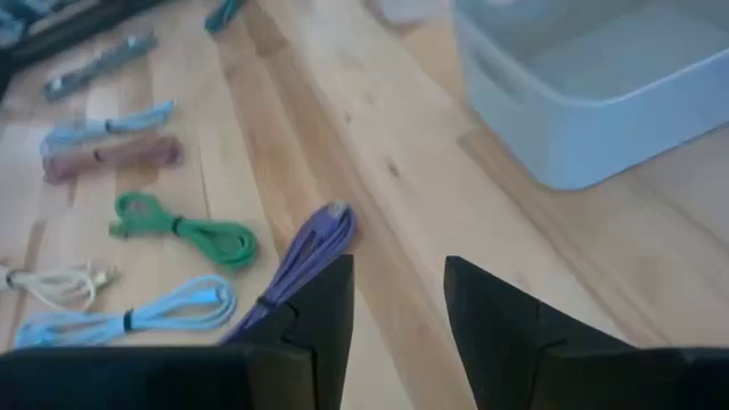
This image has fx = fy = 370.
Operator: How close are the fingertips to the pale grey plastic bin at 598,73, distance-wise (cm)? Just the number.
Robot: 26.0
